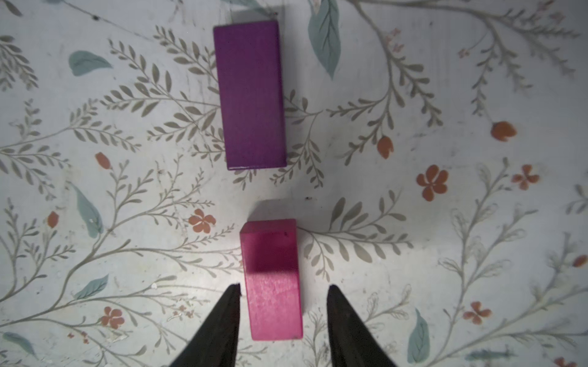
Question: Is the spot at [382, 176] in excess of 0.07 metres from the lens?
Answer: yes

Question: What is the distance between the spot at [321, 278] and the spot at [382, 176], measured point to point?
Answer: approximately 0.065 metres

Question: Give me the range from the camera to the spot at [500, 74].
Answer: approximately 0.098 metres

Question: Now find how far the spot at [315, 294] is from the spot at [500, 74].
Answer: approximately 0.142 metres

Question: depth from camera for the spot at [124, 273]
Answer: approximately 0.129 metres

